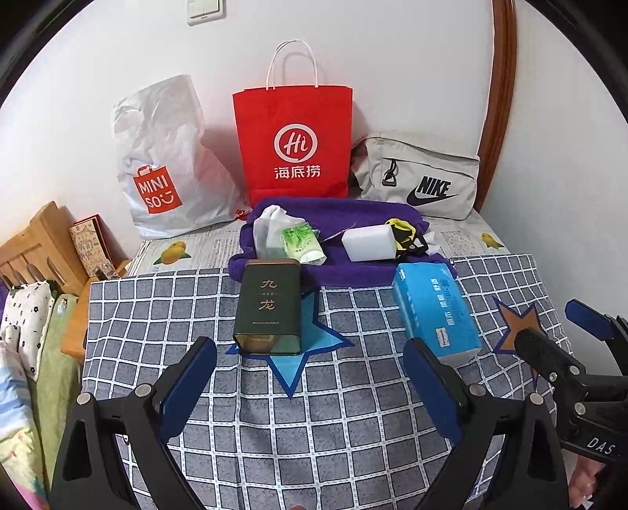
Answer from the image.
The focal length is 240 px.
> In terms of depth, which comes first from the camera: the green packet at (300, 243) or the dark green tin at (269, 306)? Tell me briefly.
The dark green tin sits closer.
> Okay, the purple towel at (353, 214) versus the red paper bag at (294, 145): which one's closer to the camera? Tell me briefly.
The red paper bag is closer.
> Depth comparison between the white plastic bag at (165, 173) and the grey pouch at (424, 181): which is farther? Tell me briefly.
The grey pouch, it's more distant.
> Please report the distance between the lens and the white sponge at (369, 243). In cm, please. Tell me briefly.
The depth is 37.8 cm.
> Estimate the distance from the camera to the white cloth at (269, 224). In cm, please. Tell me briefly.
I'd estimate 42.0 cm.
> What is the Euclidean distance between the spot at pixel (247, 430) and the red paper bag at (294, 145), in cm? Tell me briefly.
Roughly 48.1 cm.
> Estimate the camera's range to the spot at pixel (475, 132). In cm, please. Tell me briefly.
53.3 cm from the camera.
> What's the camera's distance to the spot at pixel (276, 450), in cm? Tell me briefly.
Estimated at 21.7 cm.
